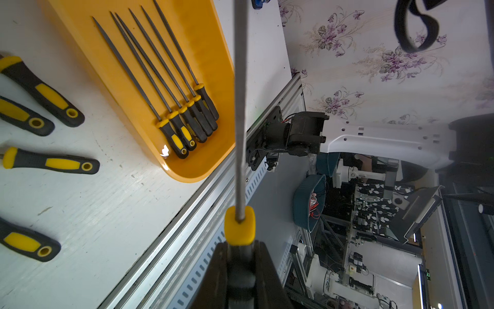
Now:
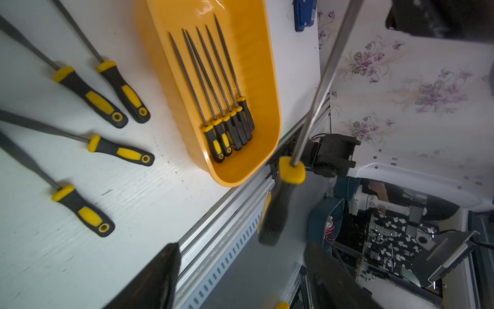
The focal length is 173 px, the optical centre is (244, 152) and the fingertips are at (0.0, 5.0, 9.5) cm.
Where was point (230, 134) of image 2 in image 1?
[191, 126]
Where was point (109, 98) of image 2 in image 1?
[22, 102]
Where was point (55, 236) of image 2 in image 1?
out of view
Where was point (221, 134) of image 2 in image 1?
[179, 127]
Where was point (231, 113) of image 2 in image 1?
[189, 104]
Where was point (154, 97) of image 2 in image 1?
[87, 96]
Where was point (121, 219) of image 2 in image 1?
[70, 236]
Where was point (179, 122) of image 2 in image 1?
[124, 120]
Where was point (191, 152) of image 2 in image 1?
[146, 151]
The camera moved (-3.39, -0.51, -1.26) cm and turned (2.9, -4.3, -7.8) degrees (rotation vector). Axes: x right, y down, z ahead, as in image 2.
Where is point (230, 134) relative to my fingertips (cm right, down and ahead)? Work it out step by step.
Match in image 1: (191, 126)
Lens distortion: small
Without the rotation = (191, 126) rotated by (-2.9, 4.3, 7.8) degrees = (208, 129)
Shift in x = 208 − 230 = -22 px
Pixels from centre = 208 − 244 = -36 px
Depth = (focal length × move right − pixels from centre × move ahead) ÷ shift = (173 × (-3.39) − (-36) × (-1.26)) ÷ (-22) = (-586.47 − 45.36) ÷ (-22) = -631.83 ÷ (-22) = 28.7 cm
Right of the camera ≈ -2.3 cm
Down from the camera ≈ -2.7 cm
From the fingertips = (right, down, depth) − fingertips = (-2.3, -2.7, 28.7) − (0.0, 5.0, 9.5) = (-2.3, -7.7, 19.2) cm
Between the fingers? no
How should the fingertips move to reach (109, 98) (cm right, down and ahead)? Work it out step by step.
Match in image 1: (22, 102)
Lens distortion: small
Without the rotation = (22, 102) rotated by (-2.9, 4.3, 7.8) degrees = (64, 89)
Shift in x = 64 − 109 = -45 px
Pixels from centre = 64 − 244 = -180 px
Depth = (focal length × move right − pixels from centre × move ahead) ÷ shift = (173 × (-3.39) − (-180) × (-1.26)) ÷ (-45) = (-586.47 − 226.8) ÷ (-45) = -813.27 ÷ (-45) = 18.1 cm
Right of the camera ≈ -14.1 cm
Down from the camera ≈ -5.2 cm
From the fingertips = (right, down, depth) − fingertips = (-14.1, -5.2, 18.1) − (0.0, 5.0, 9.5) = (-14.1, -10.2, 8.6) cm
Between the fingers? no
